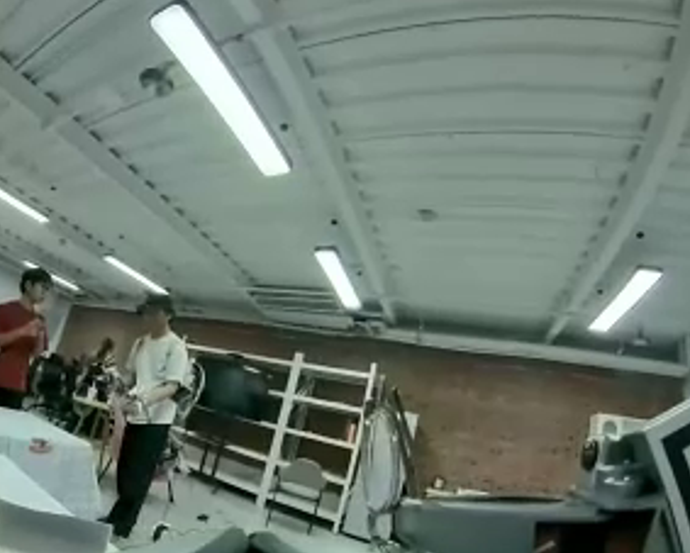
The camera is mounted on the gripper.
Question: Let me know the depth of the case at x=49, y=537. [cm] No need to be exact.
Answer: 29

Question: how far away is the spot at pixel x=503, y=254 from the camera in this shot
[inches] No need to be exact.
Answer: 135

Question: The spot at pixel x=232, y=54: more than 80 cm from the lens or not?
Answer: Yes

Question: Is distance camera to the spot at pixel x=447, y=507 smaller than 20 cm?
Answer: Yes

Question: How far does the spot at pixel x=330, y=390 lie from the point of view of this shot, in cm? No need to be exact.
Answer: 452

